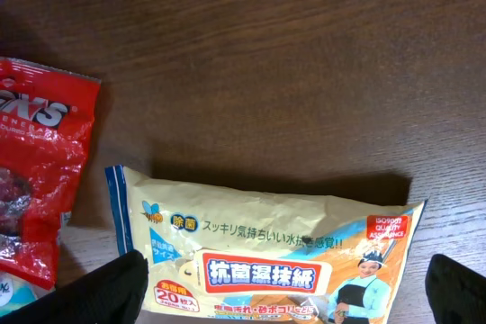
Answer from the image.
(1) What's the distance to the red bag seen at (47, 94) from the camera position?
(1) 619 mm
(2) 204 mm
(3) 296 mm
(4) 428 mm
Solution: 2
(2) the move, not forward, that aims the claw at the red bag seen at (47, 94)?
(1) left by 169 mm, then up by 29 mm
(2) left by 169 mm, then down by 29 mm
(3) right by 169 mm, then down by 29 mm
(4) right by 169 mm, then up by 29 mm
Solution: 1
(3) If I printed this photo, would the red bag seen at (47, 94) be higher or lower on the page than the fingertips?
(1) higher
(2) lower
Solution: 1
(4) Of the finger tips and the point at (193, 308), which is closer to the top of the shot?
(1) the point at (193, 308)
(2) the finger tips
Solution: 2
